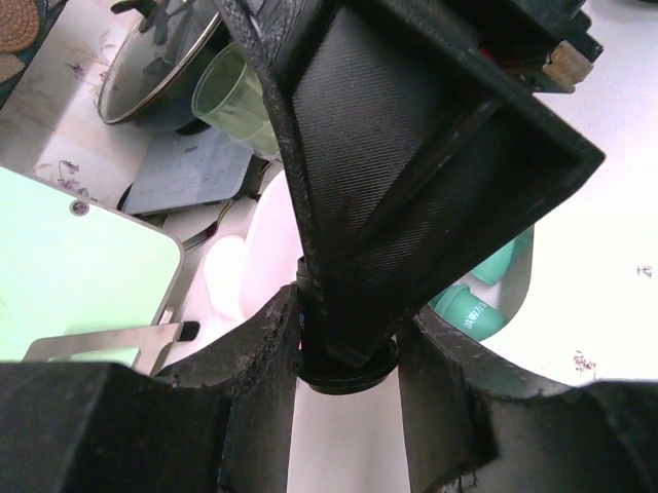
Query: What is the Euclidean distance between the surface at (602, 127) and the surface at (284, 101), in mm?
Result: 292 mm.
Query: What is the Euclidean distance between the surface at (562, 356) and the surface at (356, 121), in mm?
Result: 229 mm.
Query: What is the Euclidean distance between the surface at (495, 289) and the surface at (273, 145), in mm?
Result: 254 mm.
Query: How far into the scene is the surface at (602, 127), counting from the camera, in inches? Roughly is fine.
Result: 11 in.
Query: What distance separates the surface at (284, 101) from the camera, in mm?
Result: 76 mm.
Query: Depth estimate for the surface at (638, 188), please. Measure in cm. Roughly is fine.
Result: 25 cm.
